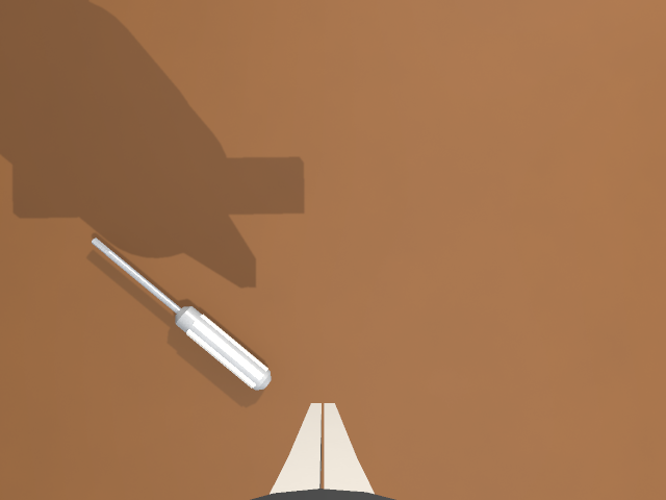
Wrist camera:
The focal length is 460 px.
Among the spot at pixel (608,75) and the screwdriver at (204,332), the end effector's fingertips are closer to the screwdriver at (204,332).
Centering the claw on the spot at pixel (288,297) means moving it 1 inch left and 1 inch up.
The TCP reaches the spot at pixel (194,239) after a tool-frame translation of 3 inches left, 2 inches up and 4 inches forward.
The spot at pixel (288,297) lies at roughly 10 inches from the camera.
